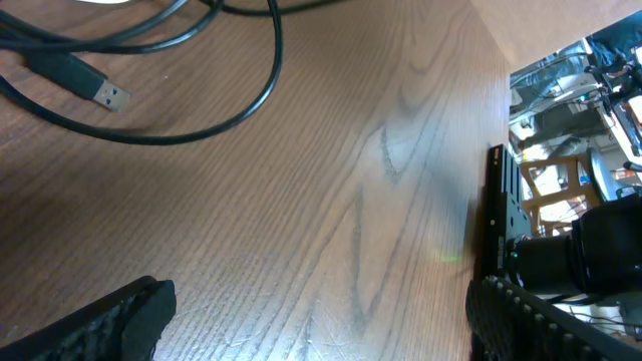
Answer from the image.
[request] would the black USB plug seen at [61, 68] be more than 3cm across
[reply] no
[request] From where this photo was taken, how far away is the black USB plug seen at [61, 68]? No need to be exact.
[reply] 16cm
